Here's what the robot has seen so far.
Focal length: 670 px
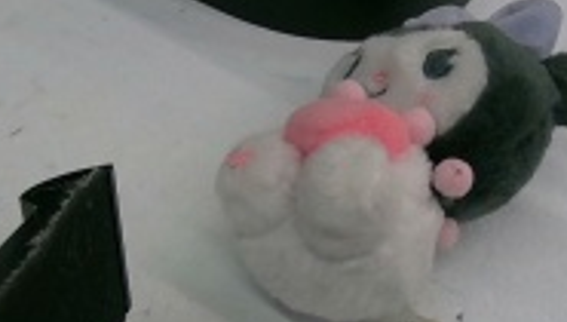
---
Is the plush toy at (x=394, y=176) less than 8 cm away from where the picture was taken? No
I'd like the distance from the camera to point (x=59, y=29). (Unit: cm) 25.7
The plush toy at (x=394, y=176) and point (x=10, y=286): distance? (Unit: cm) 9.3
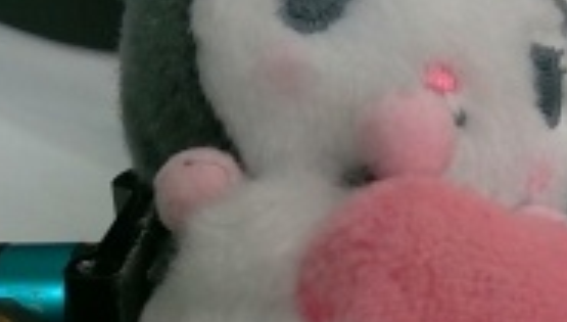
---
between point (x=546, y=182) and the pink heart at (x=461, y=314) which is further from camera point (x=546, y=182)
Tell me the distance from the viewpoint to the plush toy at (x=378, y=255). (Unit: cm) 6.2
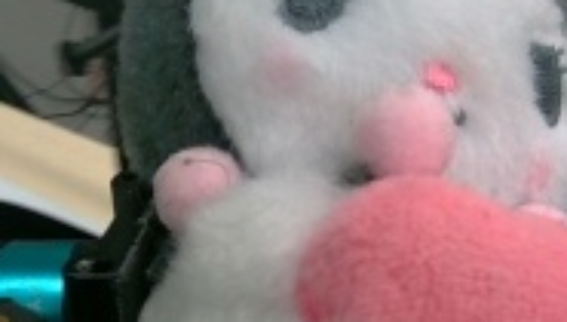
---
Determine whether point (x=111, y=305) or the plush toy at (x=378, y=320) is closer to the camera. plush toy at (x=378, y=320)
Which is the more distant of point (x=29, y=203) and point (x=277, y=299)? point (x=29, y=203)
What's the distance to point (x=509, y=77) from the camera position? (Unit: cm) 8.4
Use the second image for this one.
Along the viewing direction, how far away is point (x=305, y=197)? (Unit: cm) 7.3
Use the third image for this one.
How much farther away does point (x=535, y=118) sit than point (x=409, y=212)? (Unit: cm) 2.1
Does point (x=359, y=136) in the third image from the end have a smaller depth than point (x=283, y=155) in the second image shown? No
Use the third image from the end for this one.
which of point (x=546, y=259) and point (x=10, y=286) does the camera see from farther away point (x=546, y=259)
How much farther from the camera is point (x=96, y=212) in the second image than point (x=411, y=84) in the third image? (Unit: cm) 7.3
